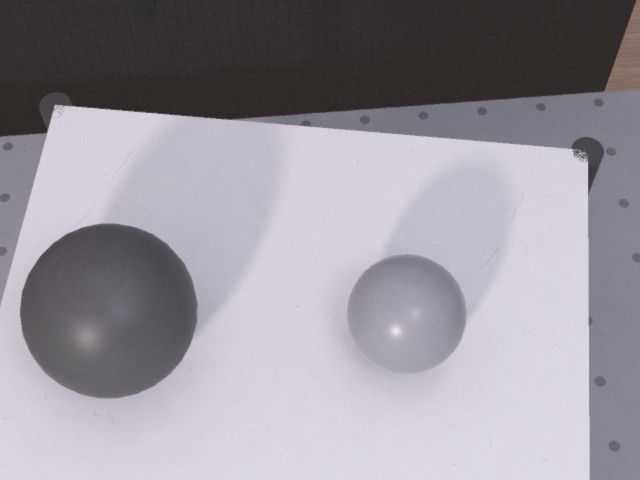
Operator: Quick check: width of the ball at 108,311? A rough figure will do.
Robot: 5 cm
